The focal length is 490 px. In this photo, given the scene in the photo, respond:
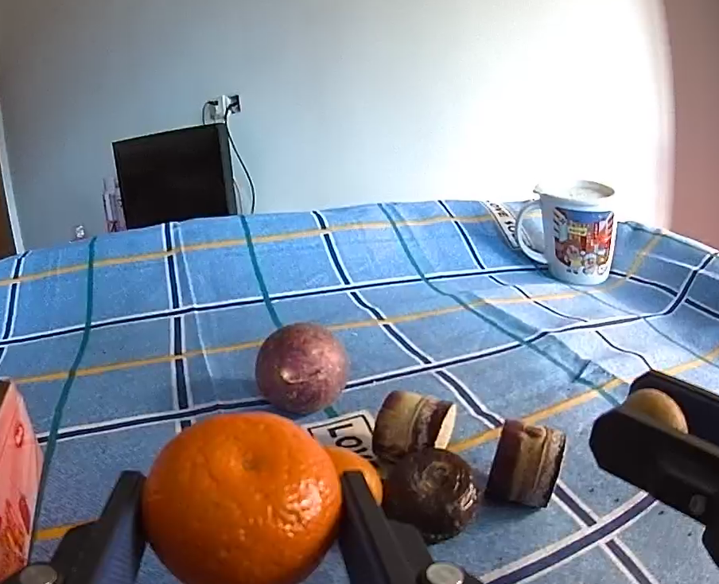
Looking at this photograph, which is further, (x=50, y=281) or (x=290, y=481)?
(x=50, y=281)

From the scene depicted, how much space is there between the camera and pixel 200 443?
0.318 ft

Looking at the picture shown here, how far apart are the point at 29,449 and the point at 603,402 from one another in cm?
31.0

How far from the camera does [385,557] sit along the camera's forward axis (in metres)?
0.081

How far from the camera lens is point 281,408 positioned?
0.248m

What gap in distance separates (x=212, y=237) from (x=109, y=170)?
2.341 metres

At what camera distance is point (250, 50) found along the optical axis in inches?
63.05

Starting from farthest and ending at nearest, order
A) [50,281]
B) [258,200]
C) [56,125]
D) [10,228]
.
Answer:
[10,228] → [56,125] → [258,200] → [50,281]

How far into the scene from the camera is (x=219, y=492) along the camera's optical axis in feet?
0.288

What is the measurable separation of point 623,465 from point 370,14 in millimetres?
1489

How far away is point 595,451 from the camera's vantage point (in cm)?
11.9

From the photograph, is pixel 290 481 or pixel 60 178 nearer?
pixel 290 481

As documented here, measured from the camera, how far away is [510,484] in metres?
0.180

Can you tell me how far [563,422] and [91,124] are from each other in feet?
9.367

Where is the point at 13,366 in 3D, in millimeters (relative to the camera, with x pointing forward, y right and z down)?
(298, -260, 51)

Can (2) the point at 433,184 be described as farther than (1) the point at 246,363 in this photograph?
Yes

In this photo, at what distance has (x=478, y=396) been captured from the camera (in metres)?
0.271

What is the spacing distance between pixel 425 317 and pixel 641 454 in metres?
0.281

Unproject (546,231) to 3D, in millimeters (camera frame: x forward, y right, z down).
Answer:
(508, 208, -70)

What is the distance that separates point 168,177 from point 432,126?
1.070 meters

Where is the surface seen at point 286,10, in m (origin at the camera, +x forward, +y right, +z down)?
(1.462, -0.188, -0.972)

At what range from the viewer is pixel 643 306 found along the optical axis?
0.423 m

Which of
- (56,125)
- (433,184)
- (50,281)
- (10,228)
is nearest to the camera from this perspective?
(50,281)
